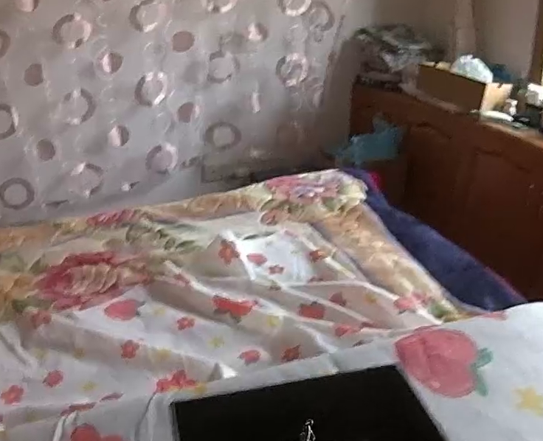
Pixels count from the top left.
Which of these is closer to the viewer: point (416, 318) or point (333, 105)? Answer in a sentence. Point (416, 318) is the nearer one.
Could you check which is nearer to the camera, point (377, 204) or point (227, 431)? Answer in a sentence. Pretty sure it's point (227, 431).
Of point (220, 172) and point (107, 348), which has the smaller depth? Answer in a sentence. Point (107, 348) is closer.
